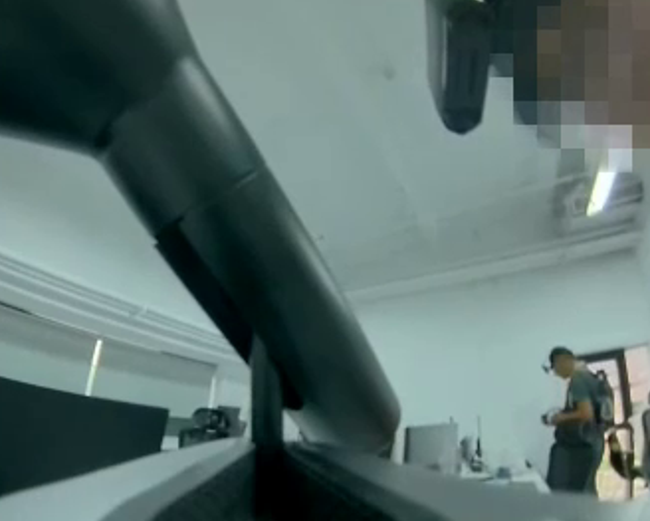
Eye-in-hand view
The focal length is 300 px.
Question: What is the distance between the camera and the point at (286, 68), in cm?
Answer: 214.4 centimeters

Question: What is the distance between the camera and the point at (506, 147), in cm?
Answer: 295.9 centimeters

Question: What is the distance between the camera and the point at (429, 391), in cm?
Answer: 358.8 centimeters

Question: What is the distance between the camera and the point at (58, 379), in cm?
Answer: 219.6 centimeters

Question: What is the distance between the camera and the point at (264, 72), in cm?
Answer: 214.5 centimeters

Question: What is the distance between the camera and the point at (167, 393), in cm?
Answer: 337.4 centimeters

